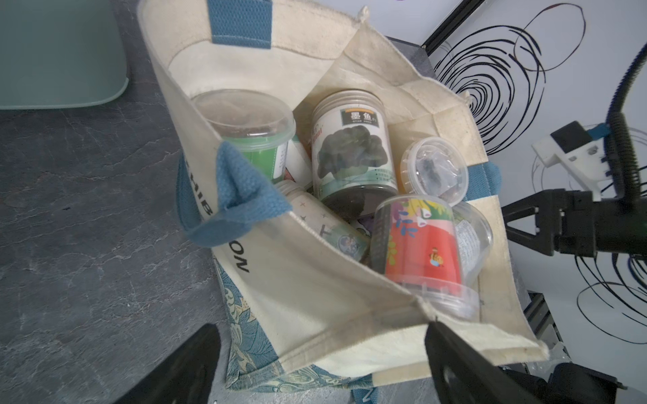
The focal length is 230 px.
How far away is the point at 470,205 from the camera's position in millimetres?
239

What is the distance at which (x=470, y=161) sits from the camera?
23.2 centimetres

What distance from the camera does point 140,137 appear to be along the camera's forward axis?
26.4 cm

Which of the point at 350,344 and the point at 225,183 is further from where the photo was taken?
the point at 350,344

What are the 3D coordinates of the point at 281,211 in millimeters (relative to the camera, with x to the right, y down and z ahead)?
(-15, 3, 89)

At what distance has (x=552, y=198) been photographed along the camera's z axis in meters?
0.245

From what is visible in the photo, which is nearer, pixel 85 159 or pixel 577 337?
pixel 85 159

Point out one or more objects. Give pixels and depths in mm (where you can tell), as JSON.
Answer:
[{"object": "small clear-lid tub", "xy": [434, 167]}, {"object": "green-label jar", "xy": [245, 119]}, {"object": "tall dark-label jar", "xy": [349, 150], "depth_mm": 209}, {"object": "red-label jar", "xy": [420, 244], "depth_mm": 134}]

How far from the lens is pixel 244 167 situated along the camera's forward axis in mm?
86

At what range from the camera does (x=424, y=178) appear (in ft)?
0.710

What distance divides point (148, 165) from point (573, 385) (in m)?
0.634

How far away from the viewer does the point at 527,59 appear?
0.533m

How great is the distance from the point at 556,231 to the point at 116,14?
57.5 cm

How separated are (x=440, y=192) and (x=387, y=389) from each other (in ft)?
0.907

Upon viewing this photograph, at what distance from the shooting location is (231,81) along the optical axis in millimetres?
178

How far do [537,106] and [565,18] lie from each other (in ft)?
0.528

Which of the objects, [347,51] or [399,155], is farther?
[399,155]

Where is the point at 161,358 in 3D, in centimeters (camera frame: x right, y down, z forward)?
(-15.5, 14.0, 22.0)
